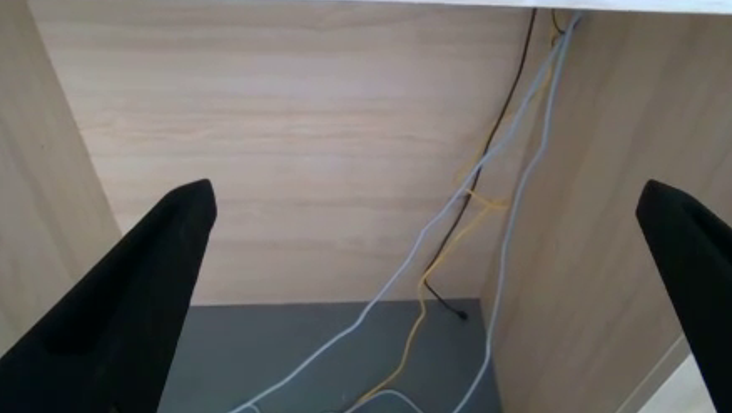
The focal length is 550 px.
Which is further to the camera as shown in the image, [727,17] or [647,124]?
[647,124]

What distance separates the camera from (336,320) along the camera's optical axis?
3.941ft

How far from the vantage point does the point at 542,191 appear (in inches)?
34.91

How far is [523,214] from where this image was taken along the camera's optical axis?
3.181 feet

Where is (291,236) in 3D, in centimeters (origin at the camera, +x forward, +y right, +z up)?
(108.8, -13.9, -6.3)

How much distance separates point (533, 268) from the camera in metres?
0.93

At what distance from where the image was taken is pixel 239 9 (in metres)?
0.78

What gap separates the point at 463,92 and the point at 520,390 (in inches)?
21.19

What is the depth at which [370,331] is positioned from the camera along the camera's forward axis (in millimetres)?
1182

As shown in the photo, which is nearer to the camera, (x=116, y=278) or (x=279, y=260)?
(x=116, y=278)

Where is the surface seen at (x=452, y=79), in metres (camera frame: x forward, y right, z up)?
(0.867, 0.135, 0.192)

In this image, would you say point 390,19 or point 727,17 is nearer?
point 727,17

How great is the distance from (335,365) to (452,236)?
0.35 metres

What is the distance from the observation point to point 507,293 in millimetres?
1053

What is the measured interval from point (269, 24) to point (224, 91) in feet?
0.43

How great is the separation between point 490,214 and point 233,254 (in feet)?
1.65

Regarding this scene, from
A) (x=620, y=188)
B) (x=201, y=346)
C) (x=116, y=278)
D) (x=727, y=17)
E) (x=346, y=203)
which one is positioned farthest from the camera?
(x=201, y=346)

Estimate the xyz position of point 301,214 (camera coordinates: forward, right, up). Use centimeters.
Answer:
(105.0, -11.5, -2.0)

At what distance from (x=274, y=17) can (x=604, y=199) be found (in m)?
0.50

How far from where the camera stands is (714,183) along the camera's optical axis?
0.51m

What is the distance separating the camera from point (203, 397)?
1.10 metres

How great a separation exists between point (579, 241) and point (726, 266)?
0.71 m

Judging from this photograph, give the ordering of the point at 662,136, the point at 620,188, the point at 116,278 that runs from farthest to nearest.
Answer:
the point at 620,188 → the point at 662,136 → the point at 116,278
